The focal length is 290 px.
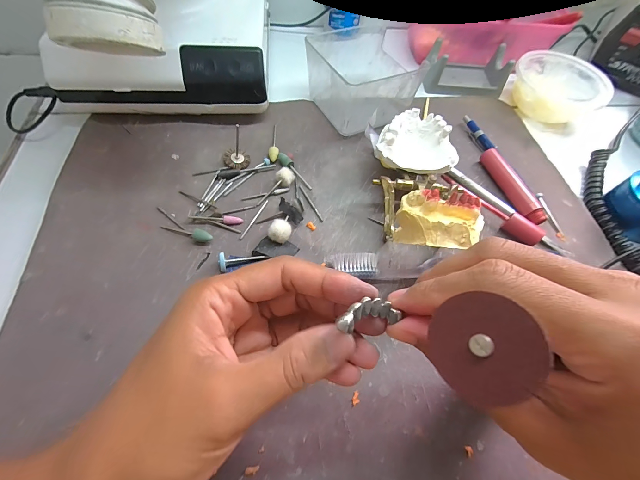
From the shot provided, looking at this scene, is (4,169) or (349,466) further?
(4,169)

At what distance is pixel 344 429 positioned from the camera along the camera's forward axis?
0.594 ft

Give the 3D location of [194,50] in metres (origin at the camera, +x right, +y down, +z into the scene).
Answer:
(-0.114, -0.172, 0.262)

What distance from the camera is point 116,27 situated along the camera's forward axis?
0.17 meters

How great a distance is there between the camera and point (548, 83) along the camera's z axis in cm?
33.8

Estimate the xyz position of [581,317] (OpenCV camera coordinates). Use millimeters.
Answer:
(79, 23, 88)

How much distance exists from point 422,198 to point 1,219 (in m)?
0.34

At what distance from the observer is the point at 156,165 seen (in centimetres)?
27.0

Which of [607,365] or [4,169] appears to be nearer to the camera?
[607,365]

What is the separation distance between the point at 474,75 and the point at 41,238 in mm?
499

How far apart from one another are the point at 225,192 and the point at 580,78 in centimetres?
41.6

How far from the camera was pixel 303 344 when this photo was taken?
0.392 ft

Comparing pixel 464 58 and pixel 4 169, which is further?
pixel 464 58

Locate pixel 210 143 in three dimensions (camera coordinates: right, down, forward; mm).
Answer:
(-108, -95, 284)

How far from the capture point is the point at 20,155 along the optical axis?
0.27m

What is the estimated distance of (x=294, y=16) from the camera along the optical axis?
40.8cm

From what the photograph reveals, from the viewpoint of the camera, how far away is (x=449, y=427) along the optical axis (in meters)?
0.18

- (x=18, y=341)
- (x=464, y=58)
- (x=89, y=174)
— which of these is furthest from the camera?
(x=464, y=58)

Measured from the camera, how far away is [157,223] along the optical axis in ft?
0.79

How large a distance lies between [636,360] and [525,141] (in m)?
0.33

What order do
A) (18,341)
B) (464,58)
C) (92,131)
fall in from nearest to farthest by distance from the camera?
(18,341) < (92,131) < (464,58)

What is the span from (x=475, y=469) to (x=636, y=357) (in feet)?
0.47
